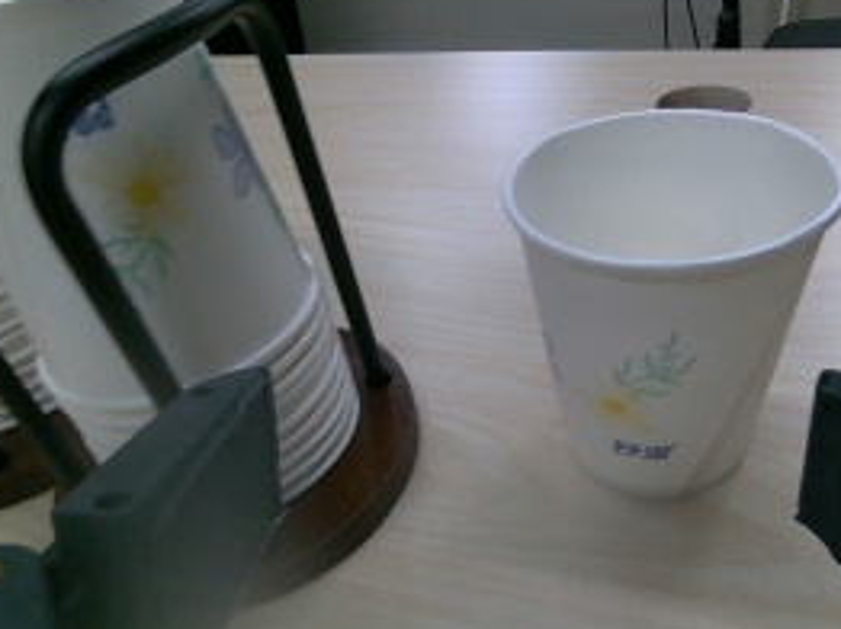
Prompt: the single paper cup broader than 0.049 m
True or false?
Response: True

Prompt: How long is the single paper cup physically?
Response: 0.094 m

Prompt: Give me the range from the camera to the single paper cup.
Response: 0.135 m

